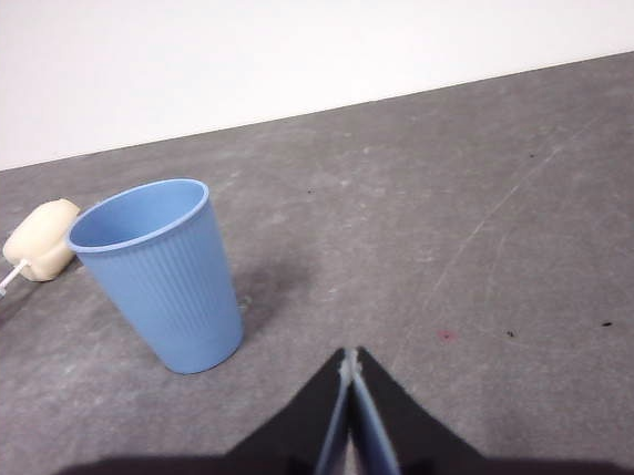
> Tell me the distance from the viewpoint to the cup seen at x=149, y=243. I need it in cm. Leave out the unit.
26.1
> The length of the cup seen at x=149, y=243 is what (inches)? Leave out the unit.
4.8
